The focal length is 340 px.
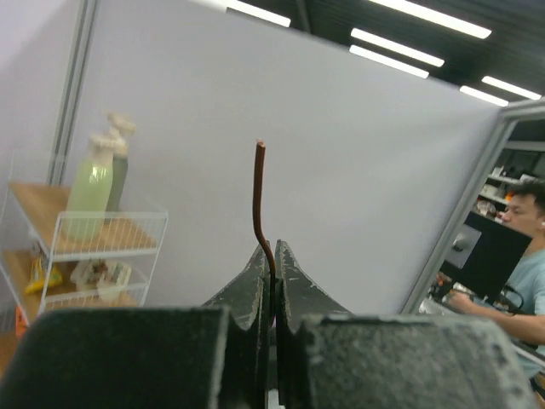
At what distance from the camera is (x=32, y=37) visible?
28.60 inches

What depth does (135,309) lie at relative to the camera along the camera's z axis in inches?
1.32

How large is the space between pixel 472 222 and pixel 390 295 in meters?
0.32

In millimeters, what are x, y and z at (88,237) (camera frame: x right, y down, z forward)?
(-341, 58, 599)

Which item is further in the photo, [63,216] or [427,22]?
[427,22]

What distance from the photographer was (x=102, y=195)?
1.951ft

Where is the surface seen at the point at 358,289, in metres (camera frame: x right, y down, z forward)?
(0.206, 0.213, 0.847)

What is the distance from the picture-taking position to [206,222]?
2.889ft

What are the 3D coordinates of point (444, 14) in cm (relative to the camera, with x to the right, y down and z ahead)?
(123.3, -141.0, 243.5)

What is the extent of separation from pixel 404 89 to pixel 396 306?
523 millimetres

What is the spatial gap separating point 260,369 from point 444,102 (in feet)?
2.65

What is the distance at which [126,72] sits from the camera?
0.83 metres

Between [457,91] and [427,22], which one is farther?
[427,22]

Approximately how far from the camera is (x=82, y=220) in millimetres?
579

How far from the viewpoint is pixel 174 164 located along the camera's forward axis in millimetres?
859

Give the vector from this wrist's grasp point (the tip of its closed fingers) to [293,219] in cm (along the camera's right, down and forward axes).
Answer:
(4.1, 1.6, 68.9)

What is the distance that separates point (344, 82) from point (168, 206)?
542mm

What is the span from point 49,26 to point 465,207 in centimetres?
103.3

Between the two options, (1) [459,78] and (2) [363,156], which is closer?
(2) [363,156]

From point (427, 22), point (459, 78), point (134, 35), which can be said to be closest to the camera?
point (134, 35)

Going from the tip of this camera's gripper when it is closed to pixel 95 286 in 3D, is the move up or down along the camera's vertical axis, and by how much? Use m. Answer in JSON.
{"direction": "down", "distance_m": 0.148}

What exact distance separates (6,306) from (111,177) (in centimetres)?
61.7

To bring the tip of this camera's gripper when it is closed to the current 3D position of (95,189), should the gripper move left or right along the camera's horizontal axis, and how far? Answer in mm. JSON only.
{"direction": "left", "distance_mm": 316}

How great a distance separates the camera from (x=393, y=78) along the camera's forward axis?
0.74 m

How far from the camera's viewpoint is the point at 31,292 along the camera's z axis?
0.65 metres

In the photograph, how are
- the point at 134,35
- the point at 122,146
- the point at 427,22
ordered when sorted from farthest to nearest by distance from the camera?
the point at 427,22 > the point at 134,35 > the point at 122,146

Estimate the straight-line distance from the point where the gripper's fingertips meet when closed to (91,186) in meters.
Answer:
0.53
